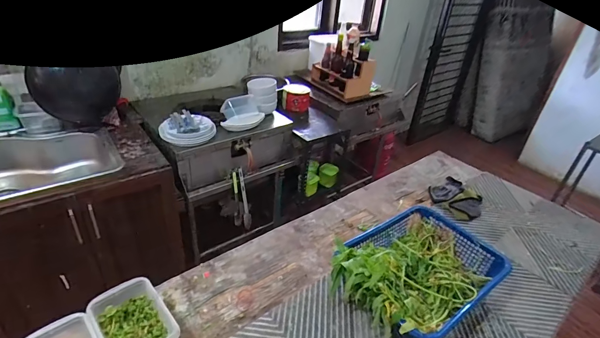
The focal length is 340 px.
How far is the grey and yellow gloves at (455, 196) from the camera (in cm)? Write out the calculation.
Endpoints: (430, 185), (479, 216)
Physical span ≈ 17.7 cm
Span in pixels = sqrt((479 - 430)^2 + (216 - 185)^2) = 58 px
Depth = focal length * physical span / span in pixels = 340 * 17.7 / 58 = 103.8 cm
